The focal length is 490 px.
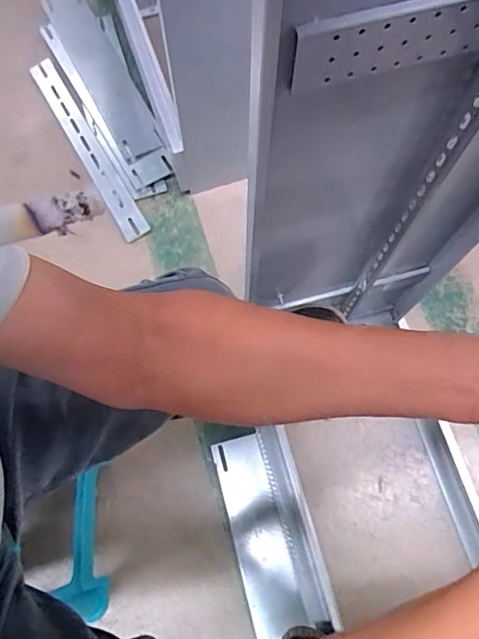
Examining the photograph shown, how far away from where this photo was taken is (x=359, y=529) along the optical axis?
1.054 m

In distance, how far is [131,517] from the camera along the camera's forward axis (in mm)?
1061

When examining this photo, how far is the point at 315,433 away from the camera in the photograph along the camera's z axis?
1085 millimetres

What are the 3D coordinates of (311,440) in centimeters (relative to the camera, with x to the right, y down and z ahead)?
(15.8, 26.5, 108.5)

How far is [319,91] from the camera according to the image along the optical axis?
0.412 meters

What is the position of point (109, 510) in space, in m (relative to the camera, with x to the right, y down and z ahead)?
(-0.281, 0.413, 1.062)

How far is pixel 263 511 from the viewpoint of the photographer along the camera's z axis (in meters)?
1.048

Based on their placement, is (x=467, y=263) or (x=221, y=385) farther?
(x=467, y=263)

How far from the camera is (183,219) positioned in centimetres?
128.2

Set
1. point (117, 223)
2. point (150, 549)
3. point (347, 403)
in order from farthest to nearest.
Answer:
point (117, 223)
point (150, 549)
point (347, 403)

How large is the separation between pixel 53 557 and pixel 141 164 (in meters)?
0.969

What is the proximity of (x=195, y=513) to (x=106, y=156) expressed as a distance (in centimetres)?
93.2

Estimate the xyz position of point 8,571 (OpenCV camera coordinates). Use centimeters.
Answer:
(-25.5, 27.7, 53.9)

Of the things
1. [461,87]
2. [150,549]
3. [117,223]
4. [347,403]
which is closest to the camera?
[347,403]

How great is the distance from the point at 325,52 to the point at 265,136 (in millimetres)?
104

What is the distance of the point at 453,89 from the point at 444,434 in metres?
0.808

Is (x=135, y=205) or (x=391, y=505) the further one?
(x=135, y=205)

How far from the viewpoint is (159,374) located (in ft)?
1.167

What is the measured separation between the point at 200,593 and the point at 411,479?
50.4cm

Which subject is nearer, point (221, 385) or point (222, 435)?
point (221, 385)

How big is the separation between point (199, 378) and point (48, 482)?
0.299 meters

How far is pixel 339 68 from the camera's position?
0.391 metres

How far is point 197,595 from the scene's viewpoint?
100.9cm
